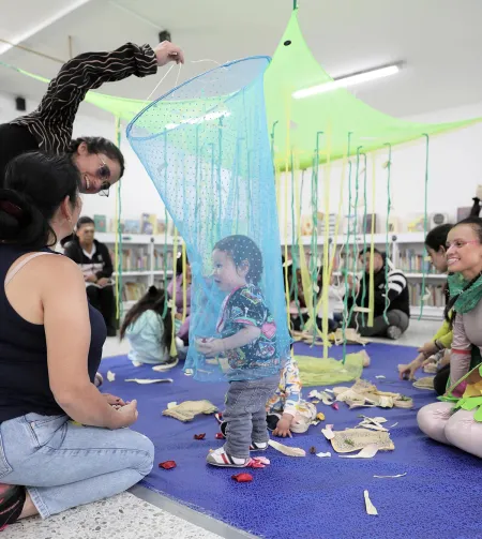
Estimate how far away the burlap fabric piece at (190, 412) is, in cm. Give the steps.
Opposite edges: (162, 414), (217, 408)
True span ≈ 25.3 cm
Span in the image = √((217 − 162)² + (414 − 408)²) = 55 px
Focal length ≈ 460 px
Distance = focal length × true span / span in the image = 460 × 25.3 / 55 = 211.6 cm
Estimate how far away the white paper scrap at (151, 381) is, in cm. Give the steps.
Opposite edges: (125, 381), (173, 381)
True span ≈ 28.0 cm
Span in the image = 173 − 125 = 48 px
Distance = focal length × true span / span in the image = 460 × 28.0 / 48 = 268.3 cm
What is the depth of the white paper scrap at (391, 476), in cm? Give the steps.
Opposite edges: (373, 477), (406, 475)
True span ≈ 10.6 cm
Span in the image = √((406 − 373)² + (477 − 475)²) = 33 px
Distance = focal length × true span / span in the image = 460 × 10.6 / 33 = 147.8 cm
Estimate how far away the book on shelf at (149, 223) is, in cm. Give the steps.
Opposite edges: (148, 213), (148, 234)
True span ≈ 30.3 cm
Span in the image = 234 − 213 = 21 px
Distance = focal length × true span / span in the image = 460 × 30.3 / 21 = 663.7 cm
